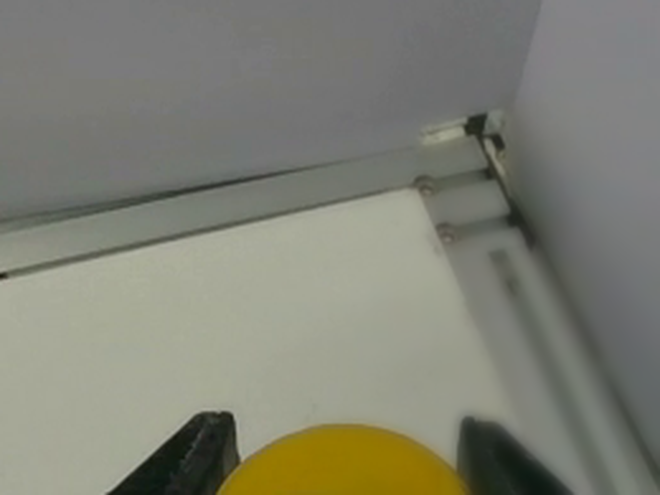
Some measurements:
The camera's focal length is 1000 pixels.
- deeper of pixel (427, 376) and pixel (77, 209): pixel (77, 209)
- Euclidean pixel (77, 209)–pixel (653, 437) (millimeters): 284
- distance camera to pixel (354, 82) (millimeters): 463
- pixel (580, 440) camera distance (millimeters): 422
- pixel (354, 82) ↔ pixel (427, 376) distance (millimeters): 141
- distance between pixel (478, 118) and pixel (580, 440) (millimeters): 176
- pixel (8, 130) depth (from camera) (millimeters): 424
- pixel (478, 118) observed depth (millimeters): 512
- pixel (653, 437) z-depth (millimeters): 436
